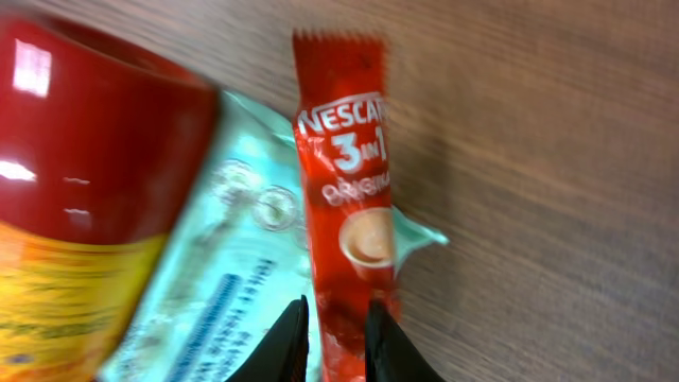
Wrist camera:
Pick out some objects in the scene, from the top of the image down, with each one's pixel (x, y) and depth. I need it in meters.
1. red and yellow package: [340, 131]; 0.092 m
2. light blue plastic packet: [237, 254]; 0.108 m

